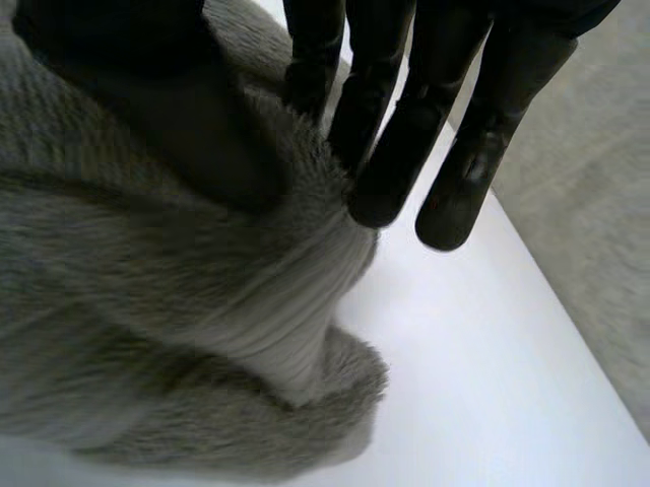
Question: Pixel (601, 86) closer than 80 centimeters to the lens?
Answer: Yes.

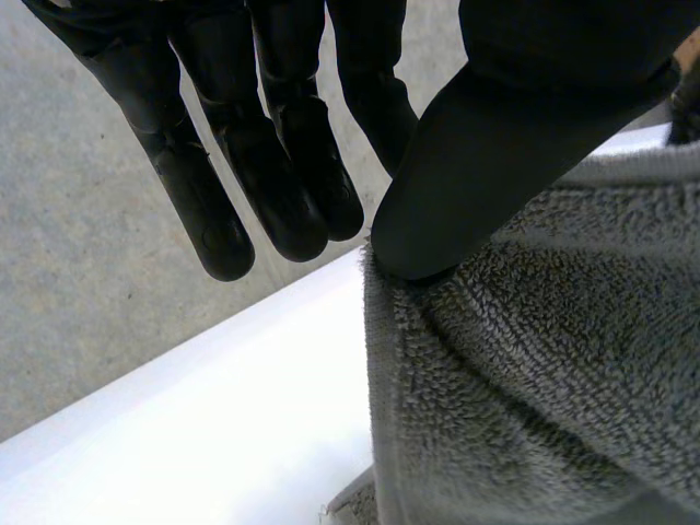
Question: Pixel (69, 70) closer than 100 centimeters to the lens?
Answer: Yes.

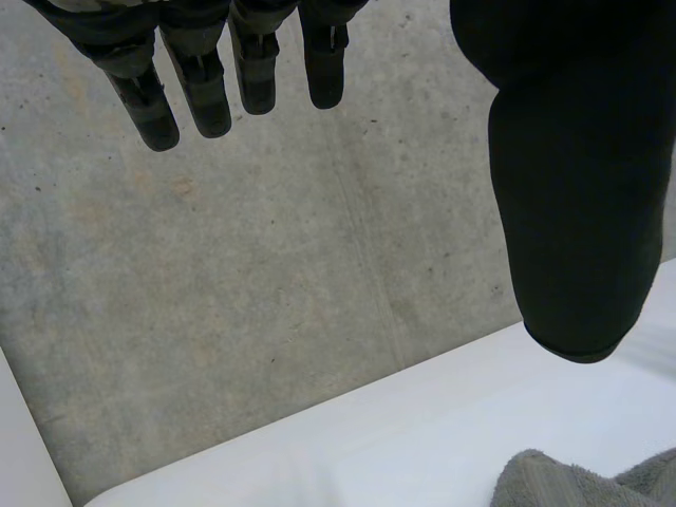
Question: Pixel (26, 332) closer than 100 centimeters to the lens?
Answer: Yes.

